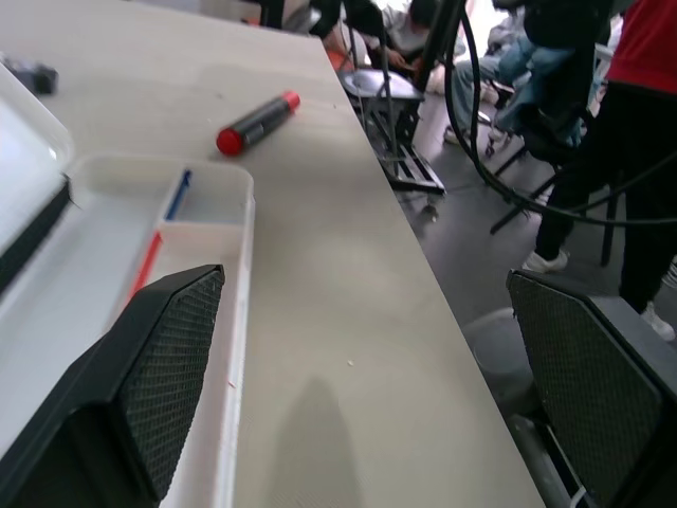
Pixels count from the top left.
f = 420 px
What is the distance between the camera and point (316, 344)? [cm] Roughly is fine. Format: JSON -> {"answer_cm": 17}
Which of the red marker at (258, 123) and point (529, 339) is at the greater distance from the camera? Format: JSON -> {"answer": "red marker at (258, 123)"}
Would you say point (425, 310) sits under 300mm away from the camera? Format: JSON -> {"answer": true}
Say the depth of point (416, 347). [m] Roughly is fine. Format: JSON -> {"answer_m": 0.19}
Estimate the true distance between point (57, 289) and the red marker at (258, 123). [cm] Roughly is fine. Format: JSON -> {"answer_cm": 19}
